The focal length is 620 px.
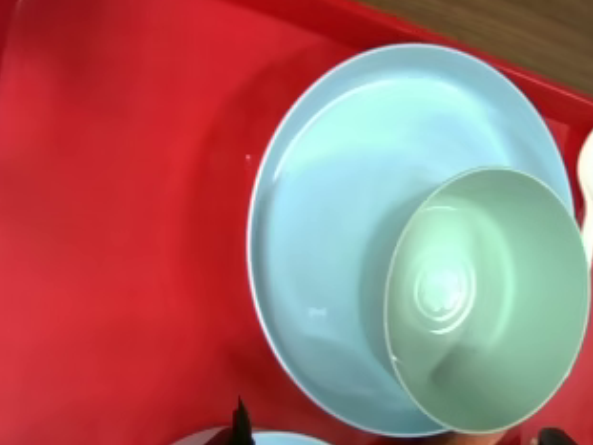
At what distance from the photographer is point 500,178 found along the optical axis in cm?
28.1

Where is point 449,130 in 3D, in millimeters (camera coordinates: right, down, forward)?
(78, -47, 309)

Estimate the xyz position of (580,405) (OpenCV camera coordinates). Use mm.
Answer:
(172, 112, 351)

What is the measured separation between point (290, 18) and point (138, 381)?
0.549 feet

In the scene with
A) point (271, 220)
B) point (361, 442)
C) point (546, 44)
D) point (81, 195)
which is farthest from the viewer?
point (546, 44)

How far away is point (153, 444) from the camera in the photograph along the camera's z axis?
264 mm

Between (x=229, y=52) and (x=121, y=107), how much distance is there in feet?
0.168

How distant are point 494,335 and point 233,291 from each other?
5.65 inches

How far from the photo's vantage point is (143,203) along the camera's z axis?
0.262 m

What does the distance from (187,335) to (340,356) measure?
7.0cm

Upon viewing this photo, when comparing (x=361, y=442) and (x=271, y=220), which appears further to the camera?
(x=361, y=442)

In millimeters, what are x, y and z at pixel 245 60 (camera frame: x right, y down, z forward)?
(-21, -70, 277)

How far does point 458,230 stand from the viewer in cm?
31.4

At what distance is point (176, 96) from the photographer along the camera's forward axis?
10.49 inches

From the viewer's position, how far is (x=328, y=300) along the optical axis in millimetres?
288

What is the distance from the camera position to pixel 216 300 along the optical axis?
273 millimetres

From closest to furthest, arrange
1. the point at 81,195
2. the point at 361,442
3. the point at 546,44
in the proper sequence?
the point at 81,195 → the point at 361,442 → the point at 546,44

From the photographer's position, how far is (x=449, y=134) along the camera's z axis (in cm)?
30.9

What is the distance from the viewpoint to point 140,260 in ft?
0.858

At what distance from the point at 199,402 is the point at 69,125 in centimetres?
12.3

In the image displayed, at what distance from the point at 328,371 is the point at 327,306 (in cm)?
3.0

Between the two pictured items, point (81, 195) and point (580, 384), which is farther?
point (580, 384)

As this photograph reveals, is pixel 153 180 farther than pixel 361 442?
No
